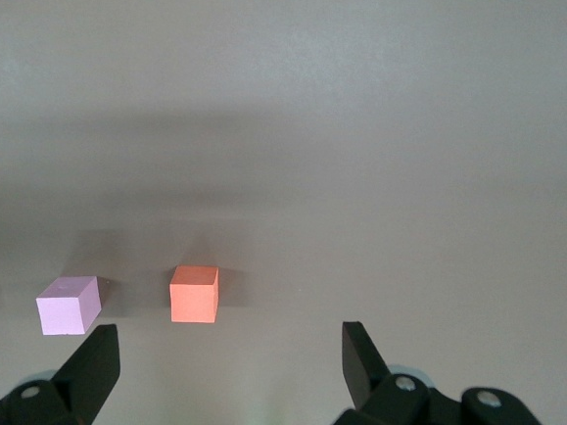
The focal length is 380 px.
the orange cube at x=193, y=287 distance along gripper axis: 35.0 cm.
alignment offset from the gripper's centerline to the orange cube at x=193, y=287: Left 7.2 cm, then down 11.4 cm.
